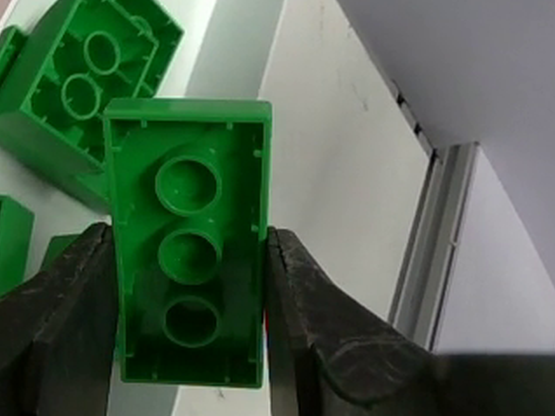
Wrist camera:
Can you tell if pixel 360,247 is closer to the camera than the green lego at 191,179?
No.
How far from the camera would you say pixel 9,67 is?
19.9 cm.
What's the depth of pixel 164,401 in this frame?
20.7 cm.
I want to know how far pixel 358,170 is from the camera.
39.3 cm.
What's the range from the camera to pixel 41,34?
19.2 cm.
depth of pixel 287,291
10.8 cm.
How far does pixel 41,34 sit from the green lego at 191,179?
9.0 cm.
